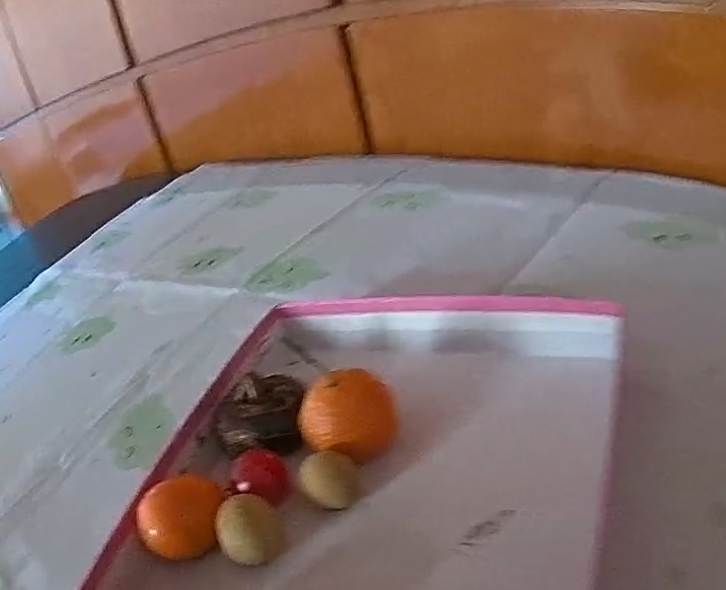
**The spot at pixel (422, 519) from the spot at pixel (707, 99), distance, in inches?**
15

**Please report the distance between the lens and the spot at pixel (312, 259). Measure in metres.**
0.45

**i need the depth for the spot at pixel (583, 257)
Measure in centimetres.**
37

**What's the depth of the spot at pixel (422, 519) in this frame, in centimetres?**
23

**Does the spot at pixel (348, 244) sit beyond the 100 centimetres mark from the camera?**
nope

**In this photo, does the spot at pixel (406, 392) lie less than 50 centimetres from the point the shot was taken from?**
yep

